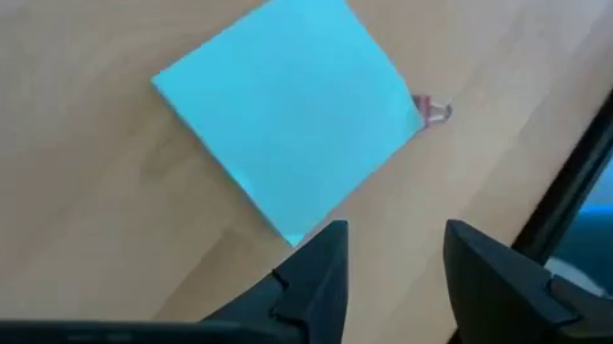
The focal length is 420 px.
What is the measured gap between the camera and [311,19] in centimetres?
15.6

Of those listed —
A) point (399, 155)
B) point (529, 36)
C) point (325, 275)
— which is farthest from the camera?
point (529, 36)

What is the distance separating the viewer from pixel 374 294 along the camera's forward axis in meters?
0.19

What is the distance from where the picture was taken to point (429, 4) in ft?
0.59

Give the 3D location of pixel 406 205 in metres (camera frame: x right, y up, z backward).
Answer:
(0.048, -0.016, -0.194)

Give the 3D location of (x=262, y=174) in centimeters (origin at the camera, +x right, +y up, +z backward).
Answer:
(-1.5, -0.1, -15.3)

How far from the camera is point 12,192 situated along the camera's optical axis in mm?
132

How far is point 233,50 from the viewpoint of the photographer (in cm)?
14.7

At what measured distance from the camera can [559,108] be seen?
22.8 cm

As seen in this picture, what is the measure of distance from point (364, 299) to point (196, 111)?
0.11 m

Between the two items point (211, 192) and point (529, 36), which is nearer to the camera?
point (211, 192)

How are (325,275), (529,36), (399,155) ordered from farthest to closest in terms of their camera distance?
(529,36)
(399,155)
(325,275)

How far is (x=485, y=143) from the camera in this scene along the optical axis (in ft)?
0.68

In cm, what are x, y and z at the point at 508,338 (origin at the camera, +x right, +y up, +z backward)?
(3.4, -2.8, -6.6)

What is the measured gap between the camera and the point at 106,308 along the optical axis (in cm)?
14.8

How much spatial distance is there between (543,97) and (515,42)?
0.04 metres

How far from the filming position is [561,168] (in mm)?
238

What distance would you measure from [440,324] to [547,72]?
0.497 feet

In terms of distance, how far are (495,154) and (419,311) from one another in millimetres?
92

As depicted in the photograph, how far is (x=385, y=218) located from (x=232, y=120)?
85mm

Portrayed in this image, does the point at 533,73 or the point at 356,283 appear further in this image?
the point at 533,73

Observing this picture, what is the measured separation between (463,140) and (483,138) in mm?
14

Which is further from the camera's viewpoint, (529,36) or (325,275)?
(529,36)
